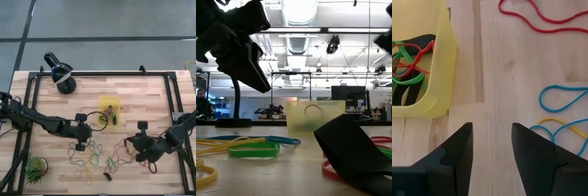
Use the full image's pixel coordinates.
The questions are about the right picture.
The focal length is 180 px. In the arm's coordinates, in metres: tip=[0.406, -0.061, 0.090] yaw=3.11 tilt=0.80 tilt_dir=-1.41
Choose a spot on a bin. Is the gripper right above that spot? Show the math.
Bin: pixel (439, 65)
Spot straight below the gripper: (501, 150)
Error right in the image ≈ -0.050 m
Error up in the image ≈ 0.070 m
Image right, in the arm's axes = (cos(yaw), sin(yaw)) = (cos(3.11), sin(3.11)) = (-1.000, 0.032)
Image up, in the arm's axes = (-sin(yaw), cos(yaw)) = (-0.032, -1.000)
Move = error right * image right + error up * image up = -0.050 * (-1.000, 0.032) + 0.070 * (-0.032, -1.000) = (0.048, -0.072) m
Target = tip + move = (0.406, -0.061) + (0.048, -0.072) = (0.454, -0.133) m
Length of the move = sqrt(0.048^2 + (-0.072)^2) = 0.087 m
Lined up (within 0.02 m)? 0.087 >= 0.02, so no
